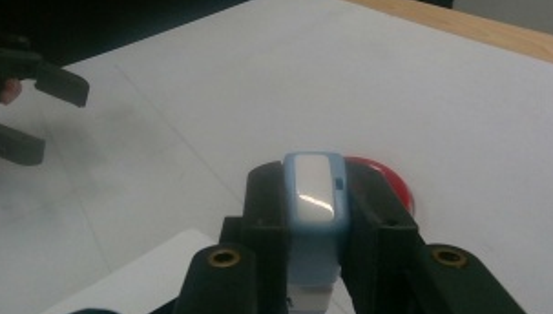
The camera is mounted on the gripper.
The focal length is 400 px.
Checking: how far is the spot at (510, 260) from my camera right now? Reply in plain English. The z-distance from the camera to the spot at (510, 260) is 20.6 centimeters.
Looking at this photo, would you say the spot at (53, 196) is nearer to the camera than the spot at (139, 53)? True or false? True
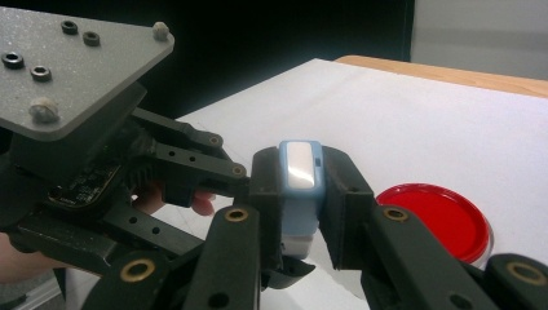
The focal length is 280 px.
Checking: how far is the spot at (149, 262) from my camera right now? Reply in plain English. The z-distance from the camera to the spot at (149, 262) is 7.0 centimeters.
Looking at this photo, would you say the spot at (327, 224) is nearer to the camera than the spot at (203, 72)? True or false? True
